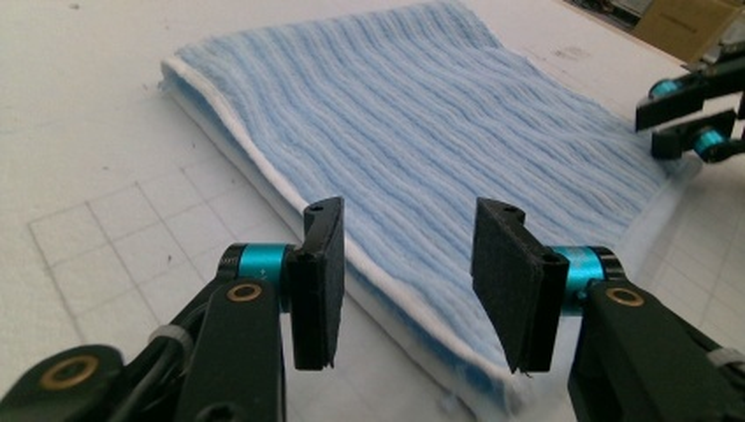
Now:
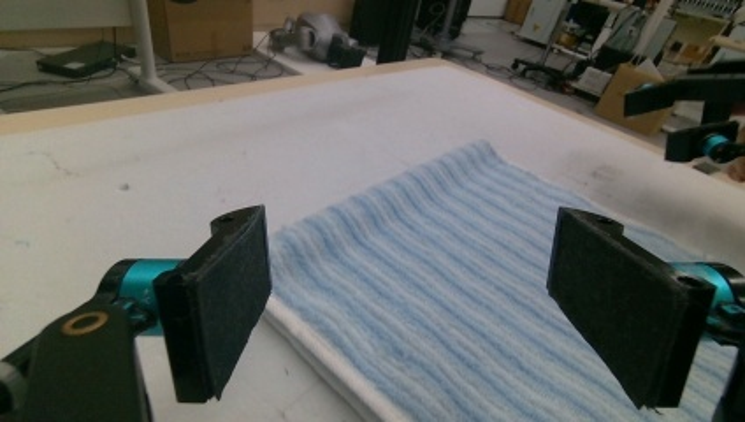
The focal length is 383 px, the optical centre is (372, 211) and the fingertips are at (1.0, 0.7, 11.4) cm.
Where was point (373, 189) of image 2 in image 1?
[313, 23]
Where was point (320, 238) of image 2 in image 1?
[266, 68]
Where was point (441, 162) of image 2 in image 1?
[394, 13]
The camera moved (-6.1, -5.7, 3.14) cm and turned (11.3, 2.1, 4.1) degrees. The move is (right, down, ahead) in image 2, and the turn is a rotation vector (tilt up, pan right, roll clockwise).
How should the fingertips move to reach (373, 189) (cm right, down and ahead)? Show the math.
Match in image 1: (313, 23)
Lens distortion: small
Corrected for the turn = (313, 23) rotated by (-11.3, -2.1, -4.1) degrees = (293, 113)
Shift in x = 293 - 373 = -80 px
Pixels from centre = 293 - 372 = -79 px
Depth = (focal length * move right - pixels from centre * move ahead) / shift = (383 * (-6.1) - (-79) * 3.14) / (-80) = (-2336.3 - (-248.06)) / (-80) = -2088.24 / (-80) = 26.1 cm
Right of the camera = (x - centre x) * depth / focal length = (373 - 372) * 26.1 / 383 = 0.1 cm
Down from the camera = (y - centre y) * depth / focal length = (189 - 211) * 26.1 / 383 = -1.5 cm
From the fingertips = (right, down, depth) - fingertips = (0.1, -1.5, 26.1) - (1.0, 0.7, 11.4) = (-0.9, -2.2, 14.7) cm
Between the fingers? no
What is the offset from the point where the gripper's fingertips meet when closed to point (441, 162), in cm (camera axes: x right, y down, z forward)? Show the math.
Match in image 1: (394, 13)
Lens distortion: small
Corrected for the turn = (394, 13) rotated by (-11.3, -2.1, -4.1) degrees = (368, 100)
Shift in x = 368 - 441 = -73 px
Pixels from centre = 368 - 372 = -4 px
Depth = (focal length * move right - pixels from centre * move ahead) / shift = (383 * (-6.1) - (-4) * 3.14) / (-73) = (-2336.3 - (-12.56)) / (-73) = -2323.74 / (-73) = 31.8 cm
Right of the camera = (x - centre x) * depth / focal length = (441 - 372) * 31.8 / 383 = 5.7 cm
Down from the camera = (y - centre y) * depth / focal length = (162 - 211) * 31.8 / 383 = -4.1 cm
From the fingertips = (right, down, depth) - fingertips = (5.7, -4.1, 31.8) - (1.0, 0.7, 11.4) = (4.7, -4.8, 20.4) cm
Between the fingers? no
